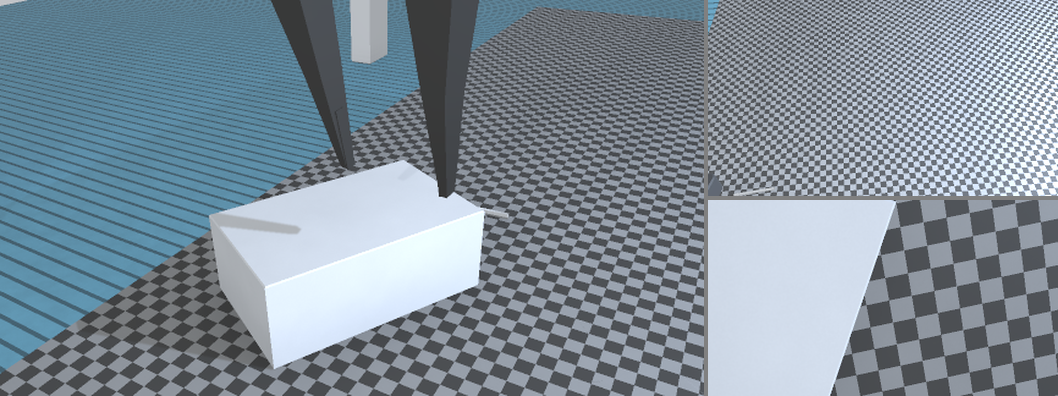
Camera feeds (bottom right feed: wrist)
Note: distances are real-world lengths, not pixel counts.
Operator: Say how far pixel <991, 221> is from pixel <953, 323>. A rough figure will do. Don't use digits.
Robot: Five centimetres
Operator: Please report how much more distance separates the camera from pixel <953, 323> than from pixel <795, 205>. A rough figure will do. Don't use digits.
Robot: Eight centimetres
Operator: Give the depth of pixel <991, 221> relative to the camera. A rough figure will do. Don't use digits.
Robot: Twenty centimetres
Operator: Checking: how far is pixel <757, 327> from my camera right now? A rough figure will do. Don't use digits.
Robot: Thirteen centimetres
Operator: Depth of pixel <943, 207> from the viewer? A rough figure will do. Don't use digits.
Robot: Twenty centimetres
